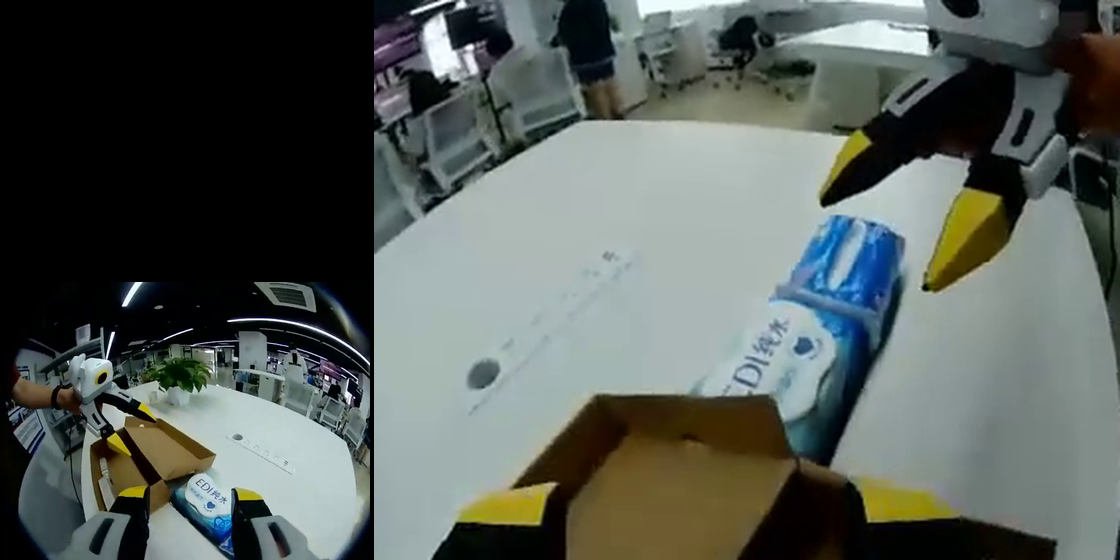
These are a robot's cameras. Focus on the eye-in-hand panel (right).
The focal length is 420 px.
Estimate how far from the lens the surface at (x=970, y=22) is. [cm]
approx. 16.1 cm
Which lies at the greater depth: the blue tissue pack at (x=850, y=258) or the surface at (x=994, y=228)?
the blue tissue pack at (x=850, y=258)
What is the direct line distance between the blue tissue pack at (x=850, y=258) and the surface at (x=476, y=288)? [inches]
approx. 18.5 in
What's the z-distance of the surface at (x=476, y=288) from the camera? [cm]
approx. 47.9 cm
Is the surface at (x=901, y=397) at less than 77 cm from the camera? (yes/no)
yes
